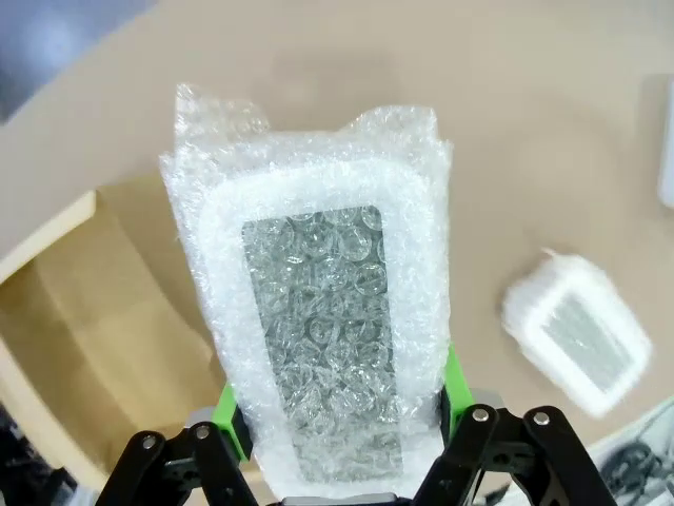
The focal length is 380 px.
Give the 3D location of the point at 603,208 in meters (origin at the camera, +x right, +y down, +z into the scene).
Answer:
(0.232, -0.045, 0.278)

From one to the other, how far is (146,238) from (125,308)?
5.05 inches

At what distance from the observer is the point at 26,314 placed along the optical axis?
26.8cm

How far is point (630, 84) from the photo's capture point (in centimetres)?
24.0

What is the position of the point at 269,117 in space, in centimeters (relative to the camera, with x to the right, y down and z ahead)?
(-5.1, -10.2, 26.0)

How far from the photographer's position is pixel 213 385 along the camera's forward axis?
335 mm

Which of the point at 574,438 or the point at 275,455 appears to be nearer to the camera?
the point at 574,438

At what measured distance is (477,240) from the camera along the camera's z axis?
11.42 inches

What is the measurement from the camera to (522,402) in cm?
34.5

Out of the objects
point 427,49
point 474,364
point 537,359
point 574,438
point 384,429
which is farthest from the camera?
point 474,364

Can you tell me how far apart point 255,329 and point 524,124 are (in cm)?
25.7

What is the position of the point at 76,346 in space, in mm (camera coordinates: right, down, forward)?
(-271, 90, 321)

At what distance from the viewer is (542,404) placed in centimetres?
34.8

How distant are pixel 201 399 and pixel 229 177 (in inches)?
12.15

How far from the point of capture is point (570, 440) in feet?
0.264

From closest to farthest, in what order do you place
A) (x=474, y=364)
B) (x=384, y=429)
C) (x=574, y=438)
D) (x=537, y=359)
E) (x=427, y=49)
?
1. (x=574, y=438)
2. (x=384, y=429)
3. (x=427, y=49)
4. (x=537, y=359)
5. (x=474, y=364)

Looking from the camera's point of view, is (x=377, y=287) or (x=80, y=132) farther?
(x=80, y=132)

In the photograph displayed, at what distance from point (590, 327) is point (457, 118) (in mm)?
191

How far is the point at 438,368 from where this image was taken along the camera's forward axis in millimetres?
112

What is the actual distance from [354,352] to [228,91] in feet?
0.738

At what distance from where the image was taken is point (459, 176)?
0.896 feet

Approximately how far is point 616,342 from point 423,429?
24.0 centimetres

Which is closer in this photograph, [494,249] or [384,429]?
[384,429]
